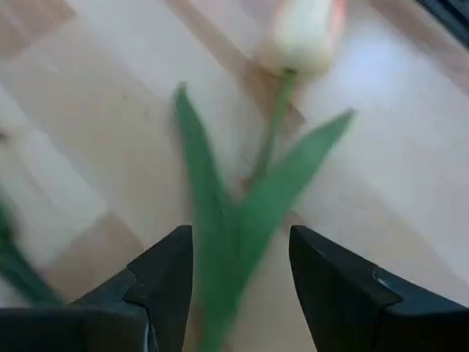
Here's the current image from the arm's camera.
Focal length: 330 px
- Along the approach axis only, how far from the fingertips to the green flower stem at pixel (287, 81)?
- 5.2 centimeters
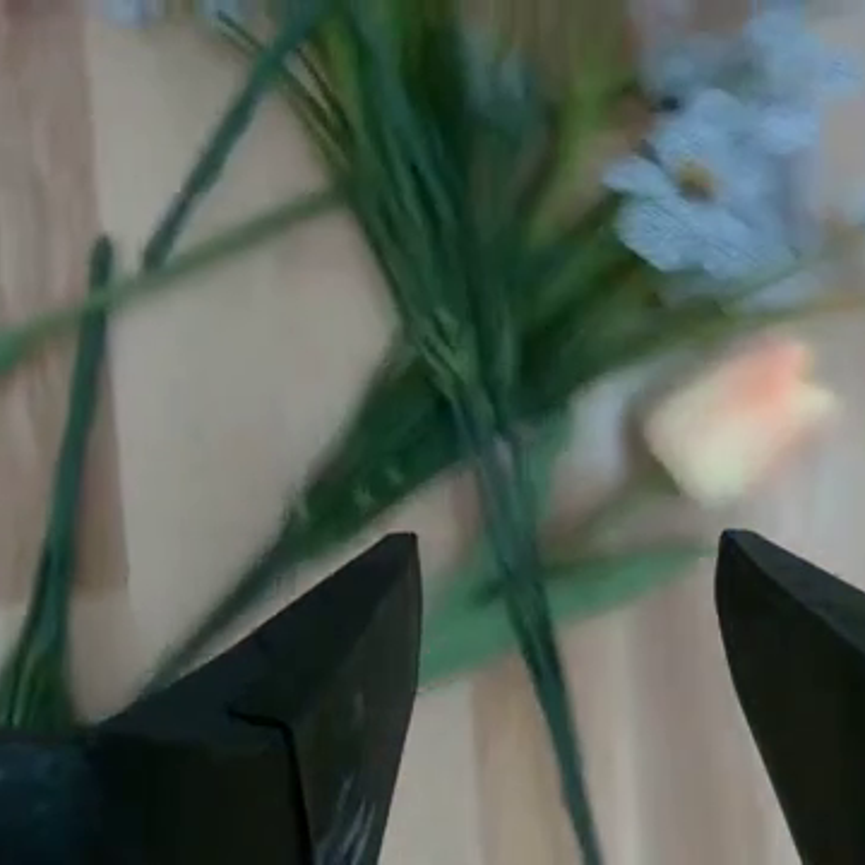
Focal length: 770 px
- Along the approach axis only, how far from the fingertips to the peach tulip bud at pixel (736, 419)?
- 8.2 centimeters
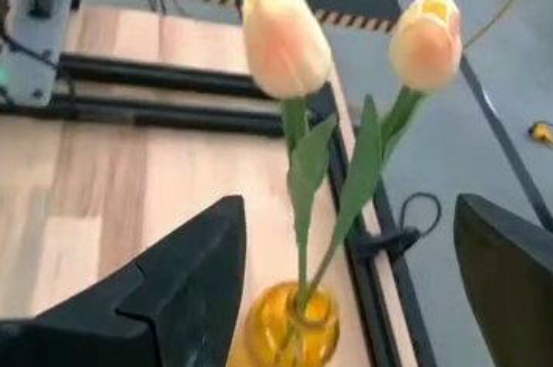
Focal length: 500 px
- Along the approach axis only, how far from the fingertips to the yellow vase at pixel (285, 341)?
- 16.3 centimeters
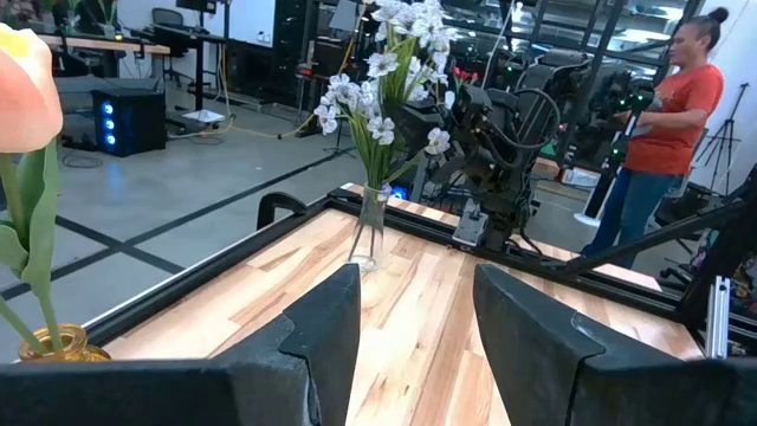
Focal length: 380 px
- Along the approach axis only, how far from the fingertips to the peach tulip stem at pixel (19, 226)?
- 6.6 centimeters
